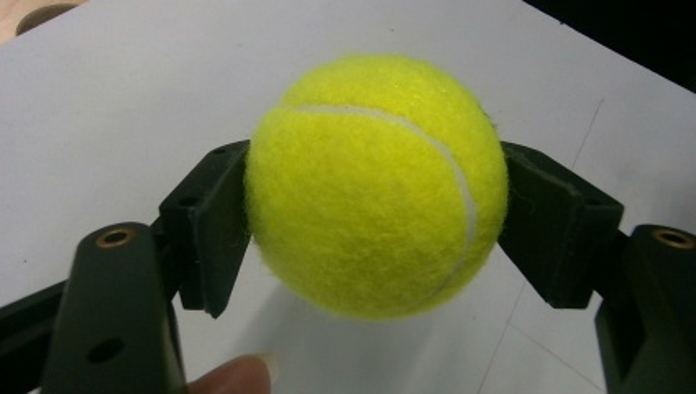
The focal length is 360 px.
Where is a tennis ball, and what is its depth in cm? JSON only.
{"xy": [378, 173], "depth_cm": 7.8}
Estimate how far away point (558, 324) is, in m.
0.175
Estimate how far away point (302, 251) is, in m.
0.087
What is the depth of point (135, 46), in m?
0.209
